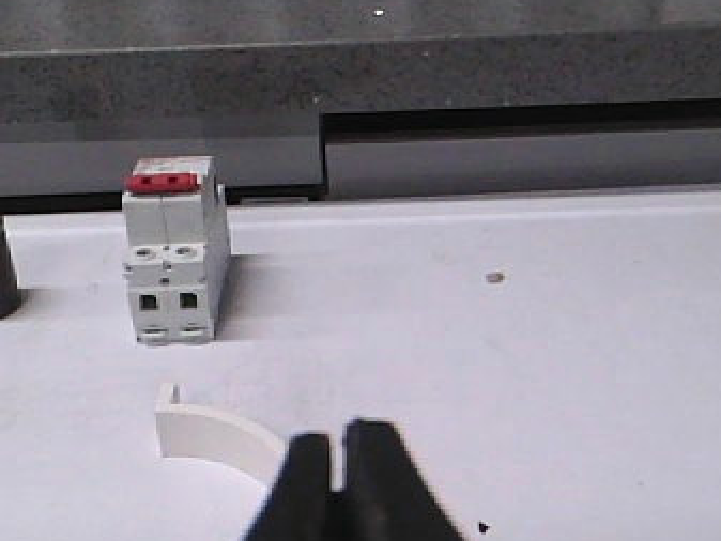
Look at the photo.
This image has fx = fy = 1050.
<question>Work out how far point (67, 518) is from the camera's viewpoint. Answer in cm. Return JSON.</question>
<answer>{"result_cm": 38.0}</answer>
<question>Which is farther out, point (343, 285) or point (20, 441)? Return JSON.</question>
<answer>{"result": "point (343, 285)"}</answer>
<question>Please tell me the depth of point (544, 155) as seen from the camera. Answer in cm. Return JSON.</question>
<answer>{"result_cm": 58.0}</answer>
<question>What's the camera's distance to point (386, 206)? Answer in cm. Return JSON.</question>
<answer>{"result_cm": 58.2}</answer>
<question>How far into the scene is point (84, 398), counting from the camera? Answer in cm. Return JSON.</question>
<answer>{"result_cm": 44.2}</answer>
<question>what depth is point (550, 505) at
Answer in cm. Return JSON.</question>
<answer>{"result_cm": 37.5}</answer>
